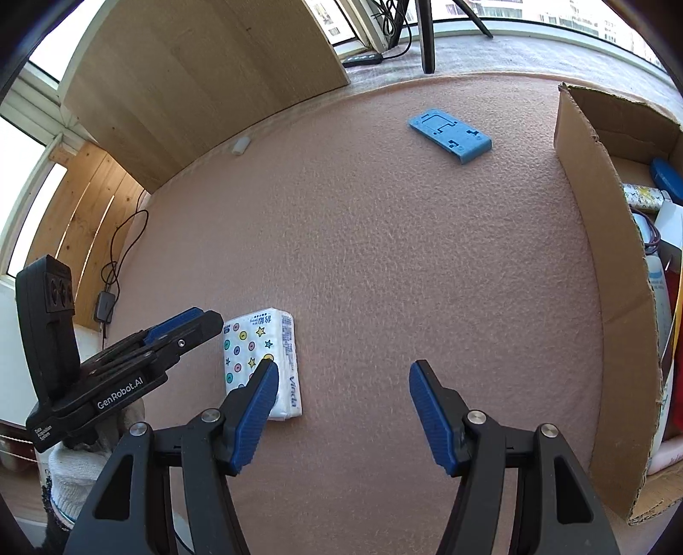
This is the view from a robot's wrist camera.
[request] Tell me the distance from the viewpoint to the spot at pixel (203, 142).
(1) 26.3 cm
(2) 37.9 cm
[reply] 2
[request] Tell me the distance from the viewpoint to the spot at pixel (324, 129).
(1) 39.8 cm
(2) 25.6 cm
[reply] 2
[request] Tell me the distance from the viewpoint to the spot at pixel (349, 272).
(1) 8.5 cm
(2) 12.6 cm
(3) 27.8 cm
(4) 18.7 cm
[reply] 4
[request] Tell me the distance from the viewpoint to the spot at pixel (246, 457).
(1) 6.9 cm
(2) 12.3 cm
[reply] 1
[request] Tell me the distance from the viewpoint to the spot at pixel (422, 194).
(1) 36.1 cm
(2) 146.4 cm
(3) 18.0 cm
(4) 72.7 cm
[reply] 3
[request] Tell me the distance from the viewpoint to the spot at pixel (419, 275).
(1) 16.4 cm
(2) 9.2 cm
[reply] 1
[request] Report the depth value at the spot at pixel (191, 280).
(1) 52.0 cm
(2) 27.7 cm
[reply] 2
[request] Please determine how far apart the spot at pixel (419, 275) and the spot at pixel (422, 194) are.
(1) 6.5 cm
(2) 12.8 cm
(3) 3.3 cm
(4) 25.5 cm
[reply] 1
